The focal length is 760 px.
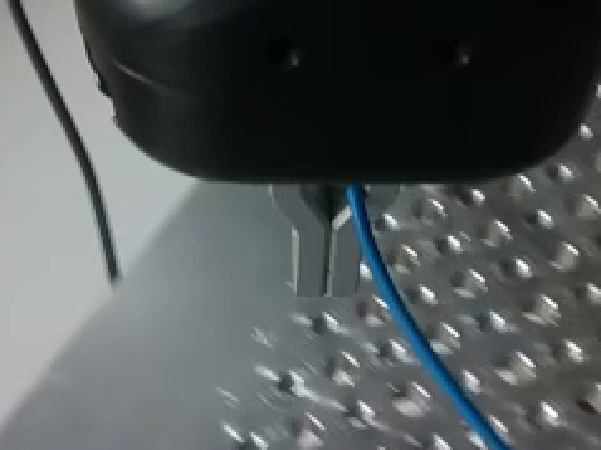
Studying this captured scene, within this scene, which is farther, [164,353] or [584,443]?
[164,353]

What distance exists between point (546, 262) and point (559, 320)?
0.019 metres

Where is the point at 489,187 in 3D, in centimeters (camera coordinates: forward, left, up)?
(23.9, -5.8, 1.2)

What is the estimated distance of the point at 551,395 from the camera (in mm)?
196

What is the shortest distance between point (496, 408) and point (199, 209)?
10.7cm

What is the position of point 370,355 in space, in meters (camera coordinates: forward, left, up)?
(0.206, -0.019, -0.035)

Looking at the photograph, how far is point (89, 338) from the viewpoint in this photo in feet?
0.702

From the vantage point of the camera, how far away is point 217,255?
230 mm

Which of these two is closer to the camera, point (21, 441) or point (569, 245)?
point (21, 441)

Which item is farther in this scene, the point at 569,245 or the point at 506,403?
the point at 569,245

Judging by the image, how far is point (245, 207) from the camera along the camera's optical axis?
240 mm

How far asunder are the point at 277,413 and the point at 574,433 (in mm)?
73

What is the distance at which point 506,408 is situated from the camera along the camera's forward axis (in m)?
0.194

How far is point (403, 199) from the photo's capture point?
0.238m

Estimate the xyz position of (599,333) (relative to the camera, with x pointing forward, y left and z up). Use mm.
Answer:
(207, -79, -29)

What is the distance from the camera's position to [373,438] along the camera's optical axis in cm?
19.1

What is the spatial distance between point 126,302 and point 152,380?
2.8cm

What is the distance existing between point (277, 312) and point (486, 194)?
75 millimetres

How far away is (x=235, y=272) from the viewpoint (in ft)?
0.738

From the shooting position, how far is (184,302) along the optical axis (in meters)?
0.219
